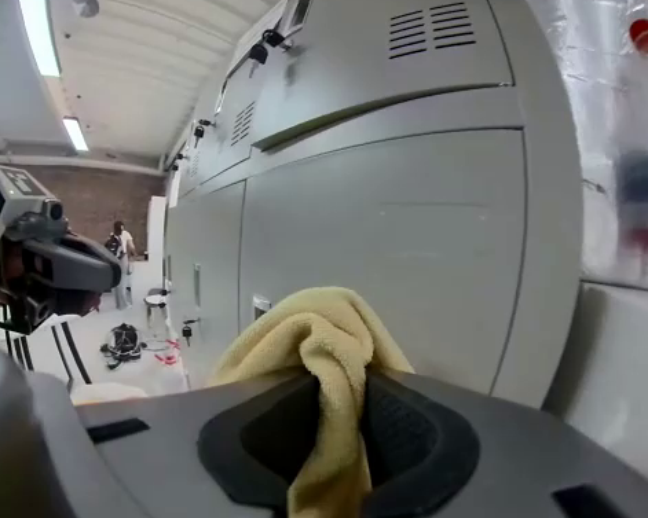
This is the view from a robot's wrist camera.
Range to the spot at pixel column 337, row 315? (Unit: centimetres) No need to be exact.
Around 11 centimetres.
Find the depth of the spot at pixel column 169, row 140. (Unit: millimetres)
Its depth is about 3072 millimetres.
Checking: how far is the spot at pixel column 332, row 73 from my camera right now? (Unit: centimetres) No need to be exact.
The depth is 16 centimetres.
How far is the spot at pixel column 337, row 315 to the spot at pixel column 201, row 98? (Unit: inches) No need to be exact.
Looks like 34 inches.
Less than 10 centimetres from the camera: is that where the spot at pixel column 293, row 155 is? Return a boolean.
false
